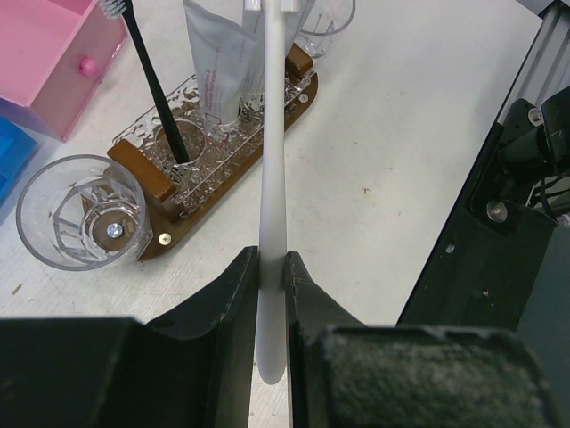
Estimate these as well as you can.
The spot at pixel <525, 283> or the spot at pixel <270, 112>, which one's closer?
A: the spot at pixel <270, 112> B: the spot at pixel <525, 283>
A

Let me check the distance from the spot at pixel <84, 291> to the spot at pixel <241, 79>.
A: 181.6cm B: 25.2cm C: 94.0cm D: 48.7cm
B

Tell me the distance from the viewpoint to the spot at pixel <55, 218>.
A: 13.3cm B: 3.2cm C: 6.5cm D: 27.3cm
D

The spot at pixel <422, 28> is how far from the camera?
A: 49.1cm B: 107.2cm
A

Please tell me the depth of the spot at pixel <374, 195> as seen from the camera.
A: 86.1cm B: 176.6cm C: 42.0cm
C

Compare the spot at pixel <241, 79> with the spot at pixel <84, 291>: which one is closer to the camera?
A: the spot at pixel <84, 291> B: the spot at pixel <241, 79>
B

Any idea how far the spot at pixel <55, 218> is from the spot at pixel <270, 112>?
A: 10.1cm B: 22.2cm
B

